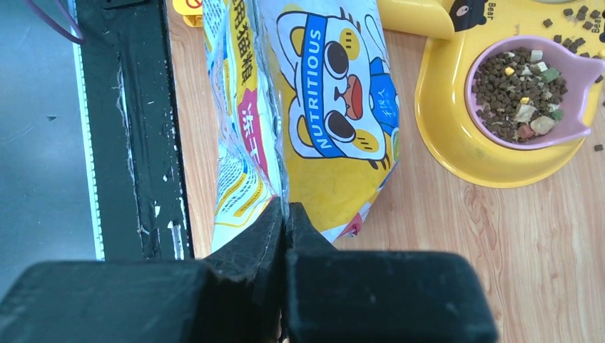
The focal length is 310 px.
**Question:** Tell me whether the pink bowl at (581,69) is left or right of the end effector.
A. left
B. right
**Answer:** B.

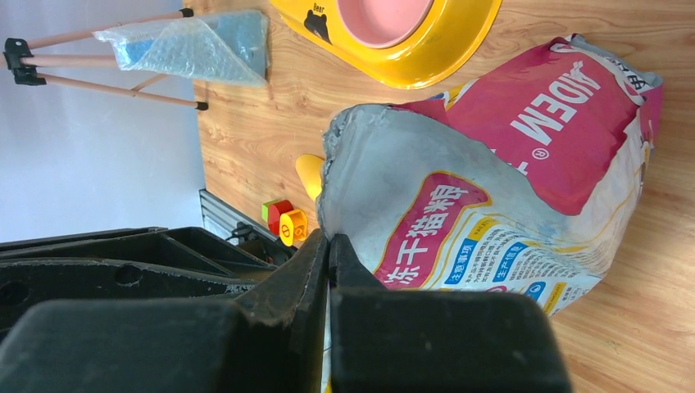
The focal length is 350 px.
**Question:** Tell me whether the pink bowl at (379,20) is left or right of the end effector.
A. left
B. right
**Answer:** B.

